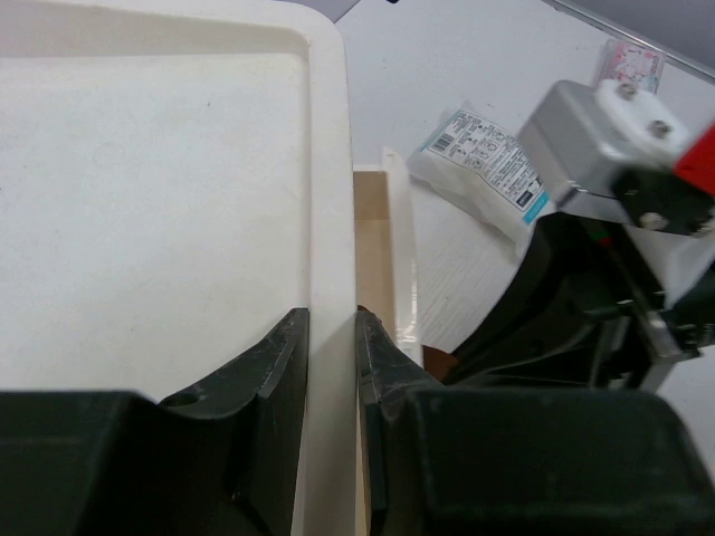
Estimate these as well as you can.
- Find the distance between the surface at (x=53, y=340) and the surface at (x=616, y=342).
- roughly 21.8 cm
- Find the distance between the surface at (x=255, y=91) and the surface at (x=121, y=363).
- roughly 12.5 cm
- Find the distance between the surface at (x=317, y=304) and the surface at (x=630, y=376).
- roughly 13.5 cm
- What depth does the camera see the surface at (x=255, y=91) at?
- roughly 19.2 cm
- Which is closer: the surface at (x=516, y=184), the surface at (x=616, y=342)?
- the surface at (x=616, y=342)
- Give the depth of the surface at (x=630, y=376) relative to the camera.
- roughly 18.0 cm
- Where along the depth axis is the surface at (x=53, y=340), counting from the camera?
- roughly 16.3 cm
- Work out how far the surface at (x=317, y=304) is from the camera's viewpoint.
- roughly 14.9 cm
